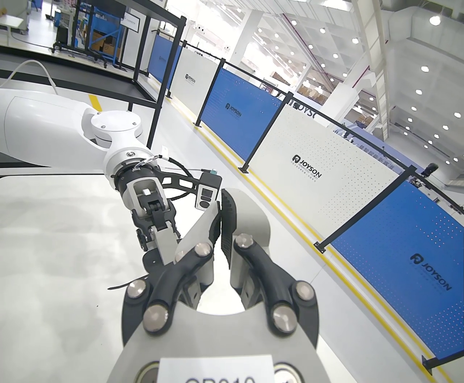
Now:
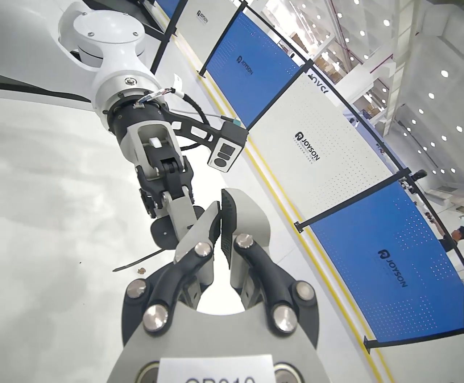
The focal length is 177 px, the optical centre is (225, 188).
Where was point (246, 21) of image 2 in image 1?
[227, 75]
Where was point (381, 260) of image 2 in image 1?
[416, 266]
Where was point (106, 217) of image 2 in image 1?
[122, 261]
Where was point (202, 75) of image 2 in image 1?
[198, 125]
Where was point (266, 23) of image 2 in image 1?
[245, 72]
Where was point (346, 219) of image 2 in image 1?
[366, 230]
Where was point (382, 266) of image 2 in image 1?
[419, 271]
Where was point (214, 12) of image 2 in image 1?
[199, 73]
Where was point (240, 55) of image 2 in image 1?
[228, 103]
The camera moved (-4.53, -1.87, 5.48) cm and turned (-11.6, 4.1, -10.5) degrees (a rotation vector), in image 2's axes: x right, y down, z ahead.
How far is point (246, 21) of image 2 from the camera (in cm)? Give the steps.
Match in image 1: (227, 75)
Lens distortion: too large to triangulate
Estimated depth ≈ 170.7 cm
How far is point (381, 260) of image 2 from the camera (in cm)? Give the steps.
Match in image 1: (416, 266)
Lens distortion: too large to triangulate
Estimated depth ≈ 159.8 cm
